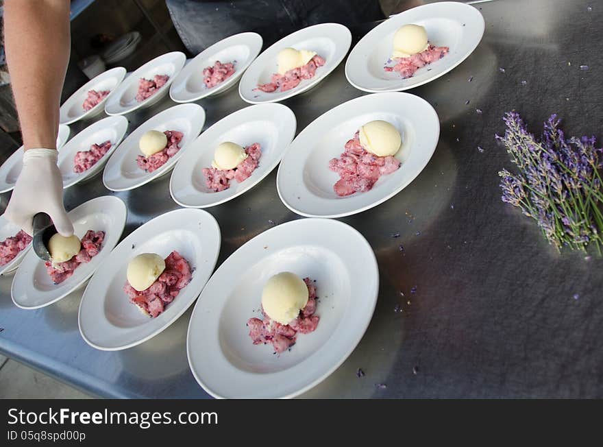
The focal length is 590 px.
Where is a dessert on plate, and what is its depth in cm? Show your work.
Position in the image: (285, 311)
Edges: (266, 343), (305, 278)
Apparent size = √((305 − 266)² + (343 − 278)²) = 76 px
True size ≈ 9.0 cm
Depth = focal length × true size / apparent size = 590 × 9.0 / 76 = 69.9 cm
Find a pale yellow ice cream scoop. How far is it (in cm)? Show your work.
Position in the image: (284, 297)
Edges: (275, 321), (293, 273)
Apparent size = √((293 − 275)² + (321 − 273)²) = 51 px
True size ≈ 5.9 cm
Depth = focal length × true size / apparent size = 590 × 5.9 / 51 = 68.3 cm
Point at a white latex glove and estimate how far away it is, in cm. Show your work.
Position in the image: (39, 192)
Edges: (32, 234), (38, 149)
Apparent size = √((38 − 32)² + (234 − 149)²) = 85 px
True size ≈ 13.5 cm
Depth = focal length × true size / apparent size = 590 × 13.5 / 85 = 93.7 cm
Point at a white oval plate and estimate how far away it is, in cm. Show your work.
Position in the image: (244, 293)
Edges: (199, 382), (366, 240)
Apparent size = √((366 − 199)² + (382 − 240)²) = 219 px
True size ≈ 26.2 cm
Depth = focal length × true size / apparent size = 590 × 26.2 / 219 = 70.6 cm
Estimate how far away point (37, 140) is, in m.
0.962
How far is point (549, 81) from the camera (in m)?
0.803
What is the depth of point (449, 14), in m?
0.948
